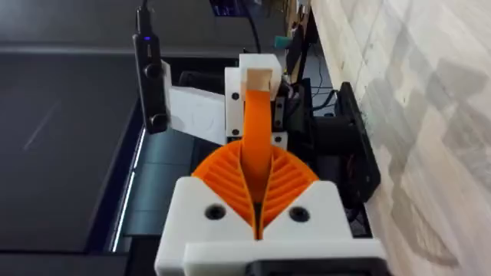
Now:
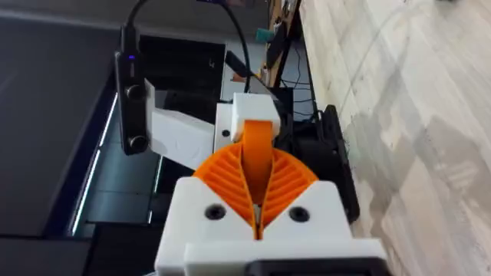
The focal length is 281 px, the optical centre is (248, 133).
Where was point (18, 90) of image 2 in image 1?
[61, 118]
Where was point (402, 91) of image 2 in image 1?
[409, 45]
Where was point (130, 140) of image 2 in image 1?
[151, 118]
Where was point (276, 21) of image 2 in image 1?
[293, 27]
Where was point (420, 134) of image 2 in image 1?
[430, 80]
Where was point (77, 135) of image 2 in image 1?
[113, 155]
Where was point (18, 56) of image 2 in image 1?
[60, 87]
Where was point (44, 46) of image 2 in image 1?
[82, 76]
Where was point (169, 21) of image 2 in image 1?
[192, 41]
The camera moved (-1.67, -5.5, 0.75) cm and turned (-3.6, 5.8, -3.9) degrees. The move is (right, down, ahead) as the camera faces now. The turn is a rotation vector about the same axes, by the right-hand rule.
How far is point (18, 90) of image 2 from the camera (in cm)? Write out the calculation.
Match in image 1: (61, 118)
Lens distortion: small
Corrected for the turn = (61, 118) rotated by (3.6, -5.8, 3.9) degrees = (18, 84)
Shift in y = 84 - 90 = -6 px, too small to triangulate
Depth: about 209.3 cm
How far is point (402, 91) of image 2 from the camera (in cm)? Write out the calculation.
Match in image 1: (409, 45)
Lens distortion: small
Corrected for the turn = (409, 45) rotated by (3.6, -5.8, 3.9) degrees = (382, 40)
Shift in y = 40 - 91 = -51 px
Pixels from centre = 40 - 133 = -93 px
Depth = (focal length * move down - pixels from centre * move ahead) / shift = (281 * (-5.5) - (-93) * 0.75) / (-51) = (-1545.5 - (-69.75)) / (-51) = -1475.75 / (-51) = 28.9 cm
